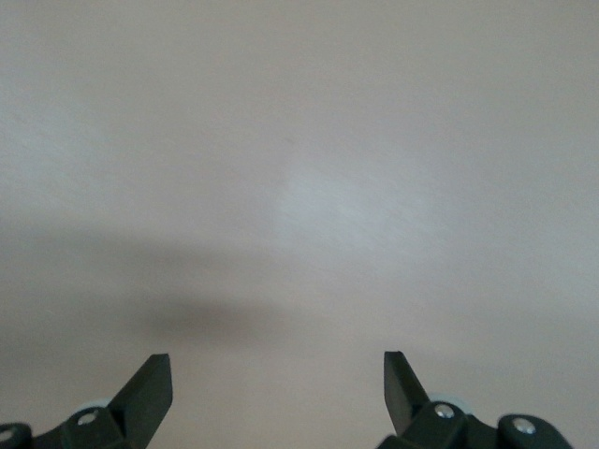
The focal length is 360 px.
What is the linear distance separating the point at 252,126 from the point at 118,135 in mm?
125

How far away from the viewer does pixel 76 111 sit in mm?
333

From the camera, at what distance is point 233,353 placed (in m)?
0.350

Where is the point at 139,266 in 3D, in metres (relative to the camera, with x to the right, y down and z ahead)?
(-0.152, 0.038, 0.339)

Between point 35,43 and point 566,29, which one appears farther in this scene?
point 566,29

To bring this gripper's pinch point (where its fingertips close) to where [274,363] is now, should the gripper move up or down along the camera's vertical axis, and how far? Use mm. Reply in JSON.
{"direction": "down", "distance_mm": 76}

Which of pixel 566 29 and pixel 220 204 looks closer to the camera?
pixel 220 204

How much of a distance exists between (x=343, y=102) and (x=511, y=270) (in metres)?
0.249

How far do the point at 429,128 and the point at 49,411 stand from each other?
17.83 inches

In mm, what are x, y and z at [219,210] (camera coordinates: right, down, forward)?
(-79, -14, 348)

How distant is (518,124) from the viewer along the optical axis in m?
0.379

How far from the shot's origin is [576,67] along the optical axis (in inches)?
15.12

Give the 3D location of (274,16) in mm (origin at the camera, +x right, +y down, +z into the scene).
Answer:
(-27, -205, 351)

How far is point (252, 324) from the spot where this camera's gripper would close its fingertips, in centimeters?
19.6

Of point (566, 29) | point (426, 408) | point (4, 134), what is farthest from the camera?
point (566, 29)

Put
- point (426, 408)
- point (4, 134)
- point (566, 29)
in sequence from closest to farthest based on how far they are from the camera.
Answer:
point (426, 408)
point (4, 134)
point (566, 29)

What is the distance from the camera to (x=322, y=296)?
0.362 metres

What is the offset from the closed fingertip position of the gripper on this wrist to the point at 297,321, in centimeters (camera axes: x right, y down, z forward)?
(0.6, 3.5, 19.5)

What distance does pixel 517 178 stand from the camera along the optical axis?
0.381 metres

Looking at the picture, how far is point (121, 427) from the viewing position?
0.366 feet

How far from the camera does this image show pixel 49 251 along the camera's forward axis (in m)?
0.330

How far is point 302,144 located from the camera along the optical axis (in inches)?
14.03

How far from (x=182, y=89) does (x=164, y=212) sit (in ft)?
0.390

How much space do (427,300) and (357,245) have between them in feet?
0.304

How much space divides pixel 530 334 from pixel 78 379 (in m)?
0.454

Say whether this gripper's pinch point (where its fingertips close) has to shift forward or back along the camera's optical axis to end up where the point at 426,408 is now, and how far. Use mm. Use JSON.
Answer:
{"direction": "back", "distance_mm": 57}
